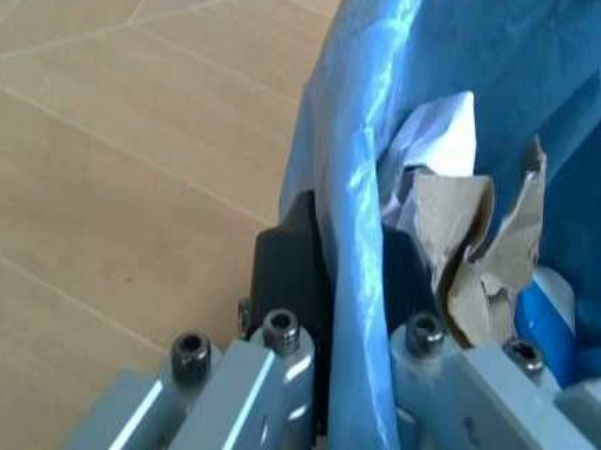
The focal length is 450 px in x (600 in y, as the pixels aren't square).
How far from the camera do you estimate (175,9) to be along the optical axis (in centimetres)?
61.8

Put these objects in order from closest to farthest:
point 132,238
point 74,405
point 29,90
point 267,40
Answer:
point 74,405
point 132,238
point 29,90
point 267,40

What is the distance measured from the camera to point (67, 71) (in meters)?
0.550

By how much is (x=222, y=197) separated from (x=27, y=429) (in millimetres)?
249

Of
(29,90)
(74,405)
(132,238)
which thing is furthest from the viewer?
(29,90)

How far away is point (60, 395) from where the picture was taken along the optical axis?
0.399 meters

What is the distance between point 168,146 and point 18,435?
0.872 feet

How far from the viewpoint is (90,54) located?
22.28 inches

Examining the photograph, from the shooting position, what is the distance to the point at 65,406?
0.396m

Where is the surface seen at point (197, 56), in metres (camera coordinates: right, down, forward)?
(-0.136, -0.167, 0.588)

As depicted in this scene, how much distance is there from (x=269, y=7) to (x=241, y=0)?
4.1cm

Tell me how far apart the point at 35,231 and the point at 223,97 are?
243mm

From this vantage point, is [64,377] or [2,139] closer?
[64,377]

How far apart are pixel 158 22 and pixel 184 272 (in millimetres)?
291

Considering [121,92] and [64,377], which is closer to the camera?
[64,377]

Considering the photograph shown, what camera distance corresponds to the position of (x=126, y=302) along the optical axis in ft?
1.452

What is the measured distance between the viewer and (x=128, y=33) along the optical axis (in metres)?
0.589

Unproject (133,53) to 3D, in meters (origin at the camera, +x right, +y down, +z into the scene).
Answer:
(-0.217, -0.168, 0.577)

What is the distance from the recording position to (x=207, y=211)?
496 millimetres

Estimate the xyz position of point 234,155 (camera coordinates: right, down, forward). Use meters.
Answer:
(-0.078, -0.062, 0.532)

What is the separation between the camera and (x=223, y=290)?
0.461 metres

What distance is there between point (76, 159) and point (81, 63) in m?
0.116
